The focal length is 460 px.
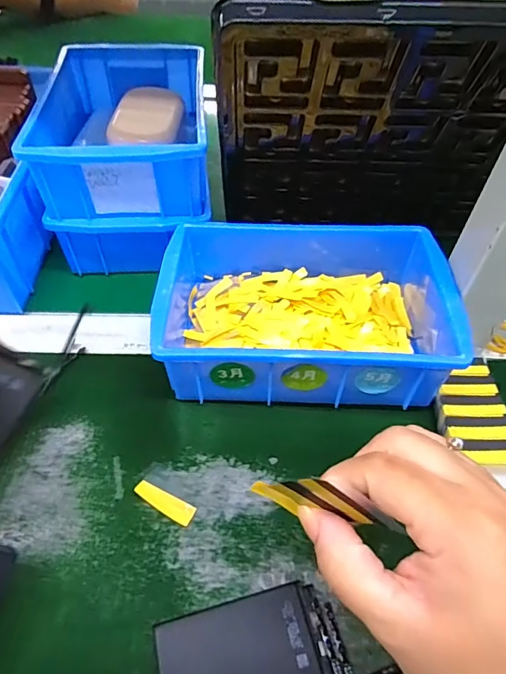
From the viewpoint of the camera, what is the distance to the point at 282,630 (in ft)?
0.760

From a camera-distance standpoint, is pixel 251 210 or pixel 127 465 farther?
pixel 251 210

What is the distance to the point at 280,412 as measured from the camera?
31.7 centimetres

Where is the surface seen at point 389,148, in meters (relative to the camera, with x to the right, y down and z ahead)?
(0.096, -0.132, 0.320)

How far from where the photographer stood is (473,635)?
0.473 ft

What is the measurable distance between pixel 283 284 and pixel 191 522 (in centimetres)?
19.3

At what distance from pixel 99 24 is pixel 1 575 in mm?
936

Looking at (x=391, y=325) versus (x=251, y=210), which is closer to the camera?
(x=391, y=325)

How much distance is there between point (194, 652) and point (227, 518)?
0.069 m

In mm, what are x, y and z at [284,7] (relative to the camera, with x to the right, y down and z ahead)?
(15, -157, 217)

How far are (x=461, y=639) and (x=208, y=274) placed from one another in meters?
0.304

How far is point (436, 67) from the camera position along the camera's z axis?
0.832 feet

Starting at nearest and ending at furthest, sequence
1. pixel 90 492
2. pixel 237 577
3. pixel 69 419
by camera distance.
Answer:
pixel 237 577 → pixel 90 492 → pixel 69 419

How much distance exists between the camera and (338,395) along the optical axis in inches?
12.12

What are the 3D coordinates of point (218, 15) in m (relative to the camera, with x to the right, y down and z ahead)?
(-0.016, -0.156, 0.221)

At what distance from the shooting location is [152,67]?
0.442 m

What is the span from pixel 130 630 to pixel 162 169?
11.43 inches

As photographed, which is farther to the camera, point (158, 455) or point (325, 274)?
point (325, 274)

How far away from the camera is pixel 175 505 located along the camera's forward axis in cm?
27.8

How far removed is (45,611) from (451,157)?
383mm

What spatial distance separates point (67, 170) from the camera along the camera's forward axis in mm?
323

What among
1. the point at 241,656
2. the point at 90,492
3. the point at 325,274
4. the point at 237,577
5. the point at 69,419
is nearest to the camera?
the point at 241,656

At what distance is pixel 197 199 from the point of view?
1.159ft
